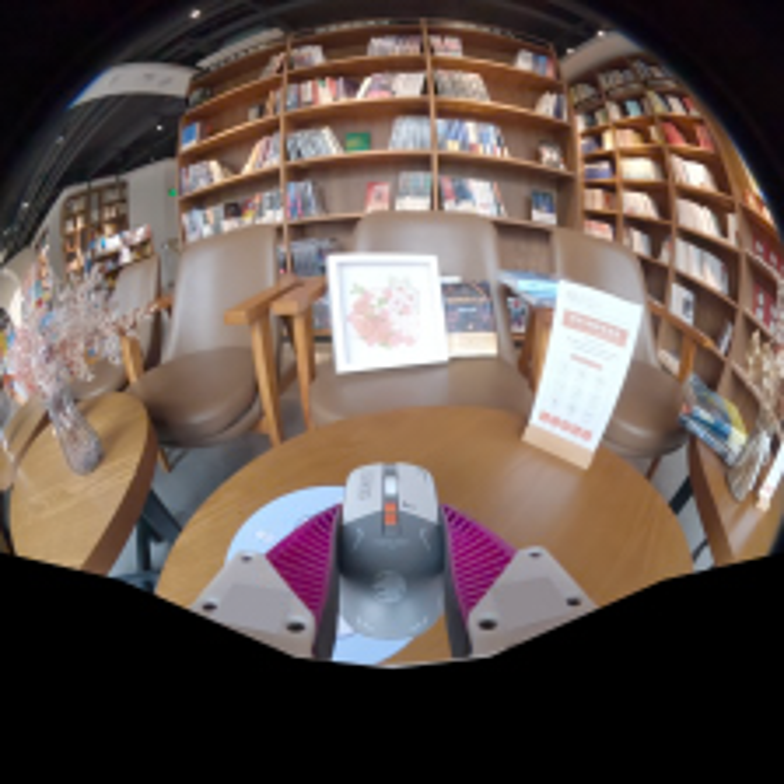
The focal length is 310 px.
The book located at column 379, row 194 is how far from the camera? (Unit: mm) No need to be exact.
1633 mm

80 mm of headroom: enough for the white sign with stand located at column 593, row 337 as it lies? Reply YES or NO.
NO

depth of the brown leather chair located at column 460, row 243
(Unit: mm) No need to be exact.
836 mm

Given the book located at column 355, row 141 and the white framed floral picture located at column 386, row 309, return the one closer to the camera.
the white framed floral picture

